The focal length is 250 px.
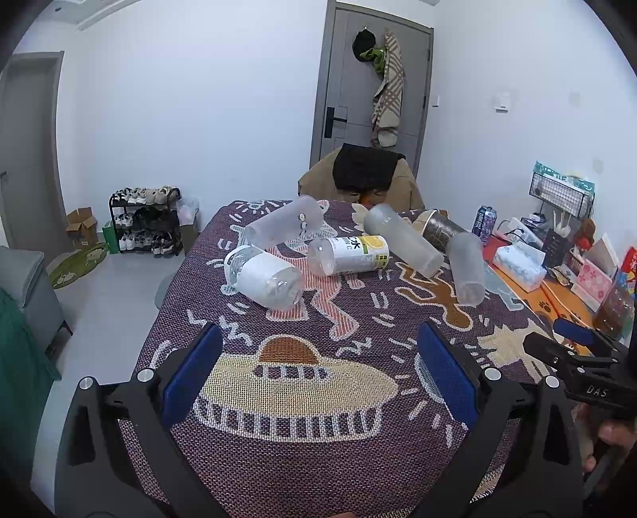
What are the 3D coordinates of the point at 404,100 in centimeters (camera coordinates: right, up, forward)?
(66.6, 120.4, 154.5)

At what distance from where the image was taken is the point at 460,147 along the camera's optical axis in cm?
129.5

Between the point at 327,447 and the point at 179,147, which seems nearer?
the point at 327,447

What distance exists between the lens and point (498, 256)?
1.673ft

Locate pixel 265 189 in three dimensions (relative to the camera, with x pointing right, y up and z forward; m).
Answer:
(-0.412, 0.510, 1.816)

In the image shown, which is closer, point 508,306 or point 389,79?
point 508,306

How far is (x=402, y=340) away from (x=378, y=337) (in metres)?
0.034

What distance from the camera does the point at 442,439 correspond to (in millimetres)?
175

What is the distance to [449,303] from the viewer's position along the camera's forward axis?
0.374 metres

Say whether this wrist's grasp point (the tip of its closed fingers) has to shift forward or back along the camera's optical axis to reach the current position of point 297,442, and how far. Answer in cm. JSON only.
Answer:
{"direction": "forward", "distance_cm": 4.6}

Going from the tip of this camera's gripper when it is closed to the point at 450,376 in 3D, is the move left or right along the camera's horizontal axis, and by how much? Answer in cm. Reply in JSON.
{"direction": "right", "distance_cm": 5.1}

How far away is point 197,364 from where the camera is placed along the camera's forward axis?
8.3 cm

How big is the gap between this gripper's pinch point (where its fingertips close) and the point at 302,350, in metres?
0.166

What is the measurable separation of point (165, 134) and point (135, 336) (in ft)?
4.747

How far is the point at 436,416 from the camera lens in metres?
0.201

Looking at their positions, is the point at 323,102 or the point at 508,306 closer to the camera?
the point at 508,306

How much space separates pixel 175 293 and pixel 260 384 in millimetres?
181

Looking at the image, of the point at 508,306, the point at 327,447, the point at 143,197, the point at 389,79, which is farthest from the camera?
the point at 143,197

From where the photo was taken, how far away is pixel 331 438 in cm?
18.2

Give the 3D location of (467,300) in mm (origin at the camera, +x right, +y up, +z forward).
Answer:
(261, -78, 367)

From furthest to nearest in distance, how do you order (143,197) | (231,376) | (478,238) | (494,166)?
1. (143,197)
2. (494,166)
3. (478,238)
4. (231,376)

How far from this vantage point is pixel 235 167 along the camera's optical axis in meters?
1.688

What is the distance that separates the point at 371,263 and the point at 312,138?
1530 mm

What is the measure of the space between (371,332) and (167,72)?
210.2 cm

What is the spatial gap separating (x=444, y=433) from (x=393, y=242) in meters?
0.368

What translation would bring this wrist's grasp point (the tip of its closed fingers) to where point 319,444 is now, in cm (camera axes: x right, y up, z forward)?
(0.1, -13.9, 4.6)

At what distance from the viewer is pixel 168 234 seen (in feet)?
5.562
